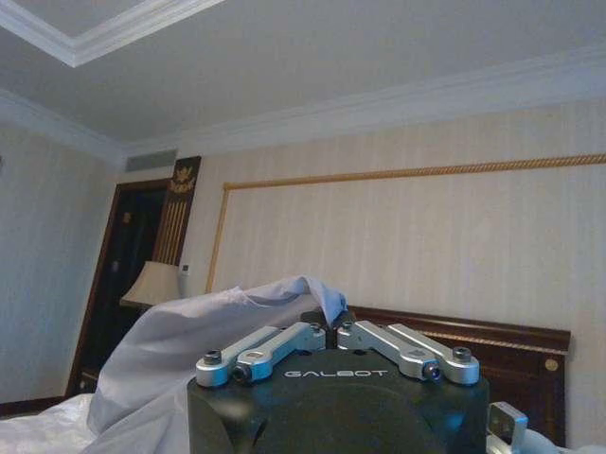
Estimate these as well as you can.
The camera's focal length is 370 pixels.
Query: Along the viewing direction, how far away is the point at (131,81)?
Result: about 256 centimeters
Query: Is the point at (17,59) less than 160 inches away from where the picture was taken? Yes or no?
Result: yes
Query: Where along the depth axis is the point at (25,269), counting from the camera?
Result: about 308 centimeters
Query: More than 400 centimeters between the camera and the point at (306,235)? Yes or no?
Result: no
